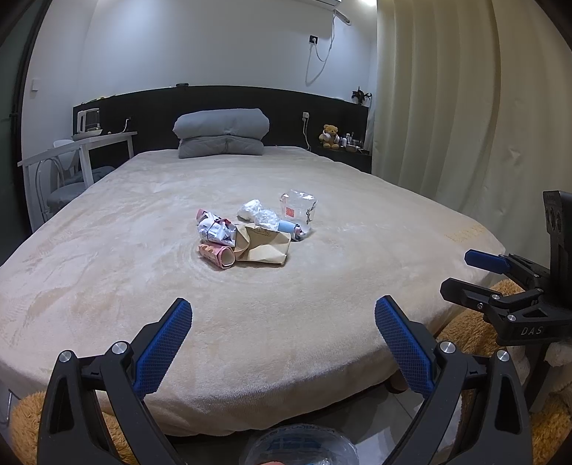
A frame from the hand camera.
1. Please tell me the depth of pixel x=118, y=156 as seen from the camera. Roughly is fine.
Approx. 5 feet.
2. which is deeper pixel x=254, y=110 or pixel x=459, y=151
Pixel x=254, y=110.
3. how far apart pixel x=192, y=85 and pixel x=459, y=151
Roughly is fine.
Approx. 7 feet.
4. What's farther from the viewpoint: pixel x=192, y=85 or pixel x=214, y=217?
Pixel x=192, y=85.
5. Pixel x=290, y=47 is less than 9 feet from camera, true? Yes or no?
Yes.
